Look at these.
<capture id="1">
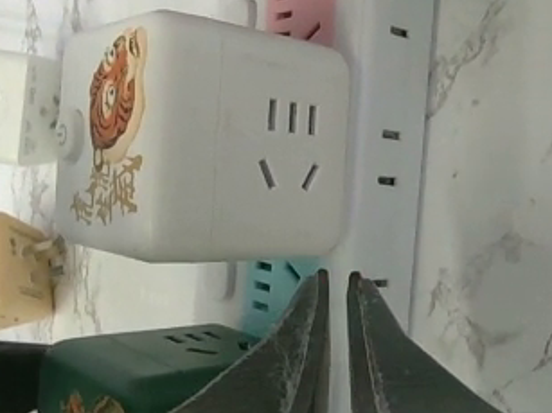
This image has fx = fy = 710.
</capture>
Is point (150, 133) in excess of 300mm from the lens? Nope.
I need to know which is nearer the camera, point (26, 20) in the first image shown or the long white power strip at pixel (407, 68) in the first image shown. The long white power strip at pixel (407, 68) in the first image shown.
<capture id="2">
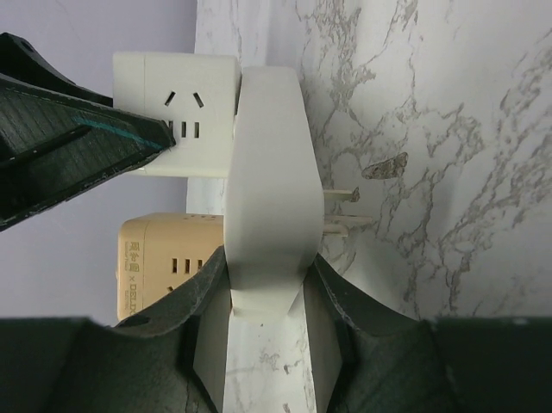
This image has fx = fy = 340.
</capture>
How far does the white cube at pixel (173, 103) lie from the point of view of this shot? 163mm.
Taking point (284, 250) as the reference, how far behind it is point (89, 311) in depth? 496mm.
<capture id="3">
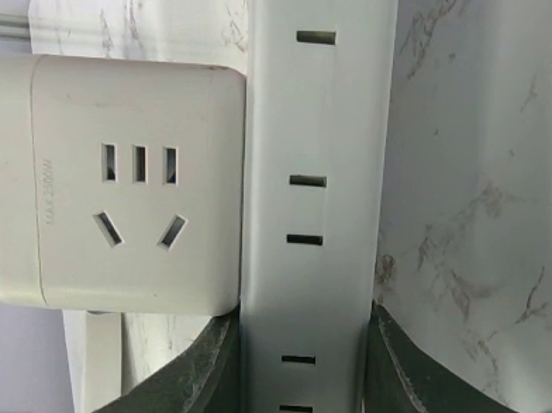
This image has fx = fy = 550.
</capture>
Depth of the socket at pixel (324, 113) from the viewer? 113mm.
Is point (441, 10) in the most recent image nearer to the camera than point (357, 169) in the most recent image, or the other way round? Point (357, 169) in the most recent image.
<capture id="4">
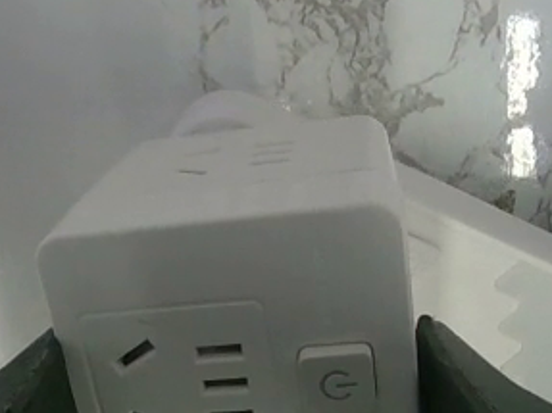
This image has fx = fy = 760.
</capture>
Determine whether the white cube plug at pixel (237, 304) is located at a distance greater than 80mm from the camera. Yep.
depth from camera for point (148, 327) 120mm.
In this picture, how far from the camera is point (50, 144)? 192mm.
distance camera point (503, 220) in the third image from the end 91mm.
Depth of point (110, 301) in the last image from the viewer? 119mm.
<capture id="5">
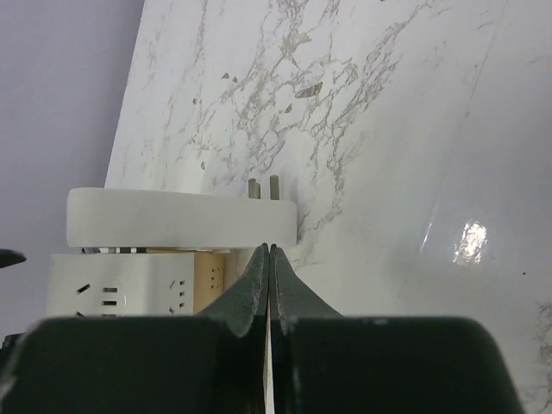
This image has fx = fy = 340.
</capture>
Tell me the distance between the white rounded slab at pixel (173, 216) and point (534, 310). 169mm.
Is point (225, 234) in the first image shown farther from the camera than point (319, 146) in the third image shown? Yep.
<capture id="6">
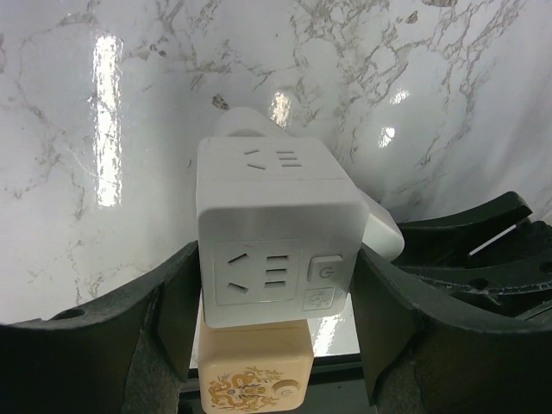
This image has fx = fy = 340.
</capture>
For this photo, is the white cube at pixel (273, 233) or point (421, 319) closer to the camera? Point (421, 319).
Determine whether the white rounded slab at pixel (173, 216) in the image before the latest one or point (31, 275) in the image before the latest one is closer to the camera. The white rounded slab at pixel (173, 216) in the image before the latest one.
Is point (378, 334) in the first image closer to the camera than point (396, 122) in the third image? Yep.
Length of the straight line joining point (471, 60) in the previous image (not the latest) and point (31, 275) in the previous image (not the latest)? 770mm.
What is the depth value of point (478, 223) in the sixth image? 224mm.
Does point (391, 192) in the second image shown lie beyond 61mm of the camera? Yep.
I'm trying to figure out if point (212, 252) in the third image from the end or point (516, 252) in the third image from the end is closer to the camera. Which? Point (212, 252) in the third image from the end.
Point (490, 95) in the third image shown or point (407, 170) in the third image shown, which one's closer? Point (490, 95) in the third image shown.
